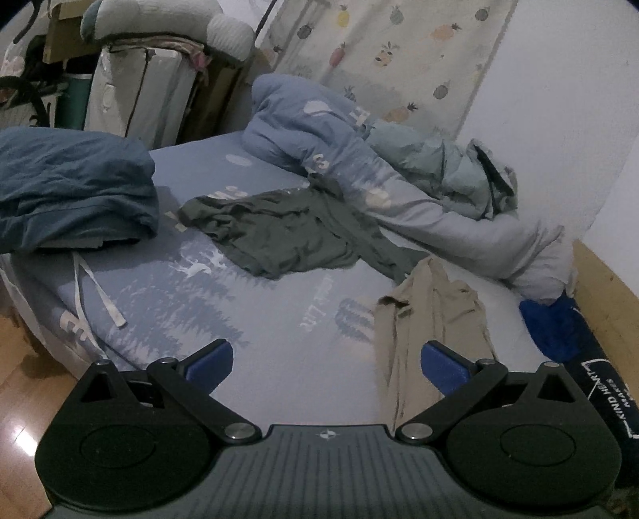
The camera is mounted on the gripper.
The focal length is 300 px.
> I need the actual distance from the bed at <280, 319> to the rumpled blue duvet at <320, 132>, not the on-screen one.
About 696 millimetres apart.
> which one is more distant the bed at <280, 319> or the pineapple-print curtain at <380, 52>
The pineapple-print curtain is further.
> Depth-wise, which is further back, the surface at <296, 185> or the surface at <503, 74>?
That would be the surface at <503, 74>.
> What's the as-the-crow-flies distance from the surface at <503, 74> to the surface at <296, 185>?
About 1197 millimetres apart.
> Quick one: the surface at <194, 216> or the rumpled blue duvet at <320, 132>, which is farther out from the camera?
The rumpled blue duvet at <320, 132> is more distant.
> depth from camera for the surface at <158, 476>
Somewhere near 39 millimetres.
